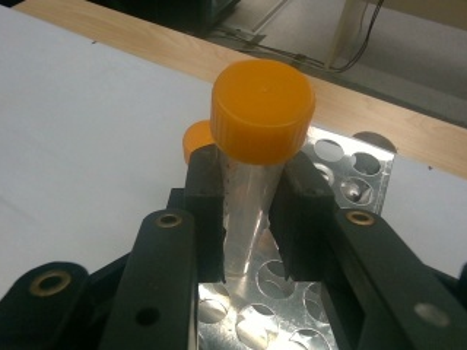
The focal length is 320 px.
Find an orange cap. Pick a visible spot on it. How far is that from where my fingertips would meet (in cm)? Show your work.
Where the fingertips would meet: pixel (248, 193), depth ≈ 11.2 cm
Orange cap: pixel (263, 107), depth ≈ 5.4 cm
Ahead = object depth - fingertip depth = 5.4 - 11.2 = -5.8 cm
Right of the fingertips ≈ -0.2 cm
Down from the fingertips ≈ -1.8 cm
Total distance = √(ahead² + right² + down²) = √((-5.8)² + (-0.2)² + (-1.8)²) = 6.1 cm
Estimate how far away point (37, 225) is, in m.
0.244
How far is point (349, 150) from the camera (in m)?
0.203
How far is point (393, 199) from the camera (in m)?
0.272
